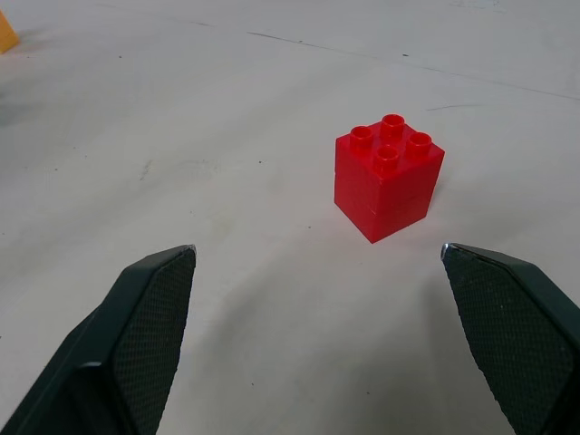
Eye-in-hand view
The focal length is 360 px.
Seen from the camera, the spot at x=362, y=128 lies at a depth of 14.0 centimetres.
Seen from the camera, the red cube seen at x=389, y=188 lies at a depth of 13.0 centimetres.
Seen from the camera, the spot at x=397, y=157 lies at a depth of 12.7 centimetres.
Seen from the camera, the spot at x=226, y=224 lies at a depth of 16.3 centimetres.
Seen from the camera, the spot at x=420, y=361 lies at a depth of 10.9 centimetres.
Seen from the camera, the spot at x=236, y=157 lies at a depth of 19.6 centimetres.
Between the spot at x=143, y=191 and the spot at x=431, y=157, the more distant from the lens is the spot at x=143, y=191.
